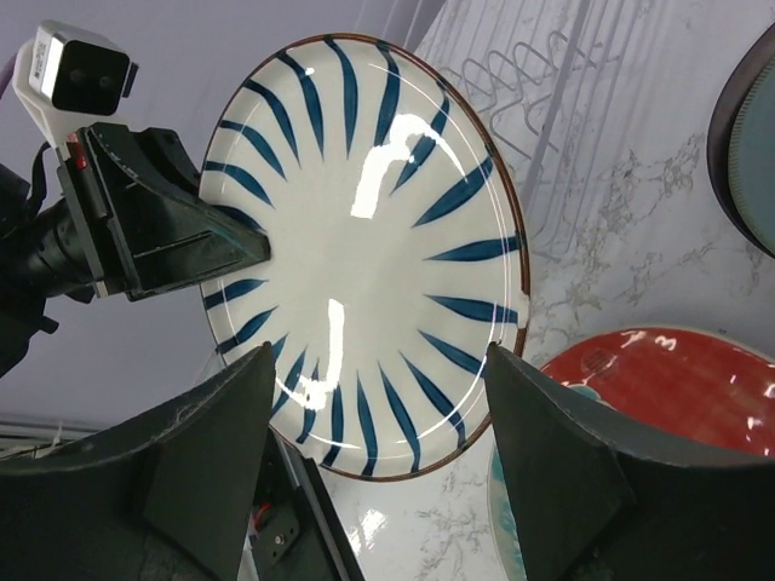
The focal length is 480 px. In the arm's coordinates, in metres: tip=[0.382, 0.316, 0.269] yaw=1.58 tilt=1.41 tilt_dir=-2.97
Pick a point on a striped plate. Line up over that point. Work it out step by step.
Striped plate: pixel (345, 151)
Spot straight below the gripper: (649, 447)
Error right in the picture: about -0.023 m
Error up in the picture: about 0.103 m
Picture right, in the arm's axes = (cos(yaw), sin(yaw)) = (cos(1.58), sin(1.58)) = (-0.009, 1.000)
Picture up, in the arm's axes = (-sin(yaw), cos(yaw)) = (-1.000, -0.009)
Move = error right * picture right + error up * picture up = -0.023 * (-0.009, 1.000) + 0.103 * (-1.000, -0.009) = (-0.103, -0.024) m
Target = tip + move = (0.382, 0.316) + (-0.103, -0.024) = (0.279, 0.292) m
Distance to move = sqrt((-0.103)^2 + (-0.024)^2) = 0.106 m
Lined up already (within 0.02 m)? 0.106 >= 0.02, so no
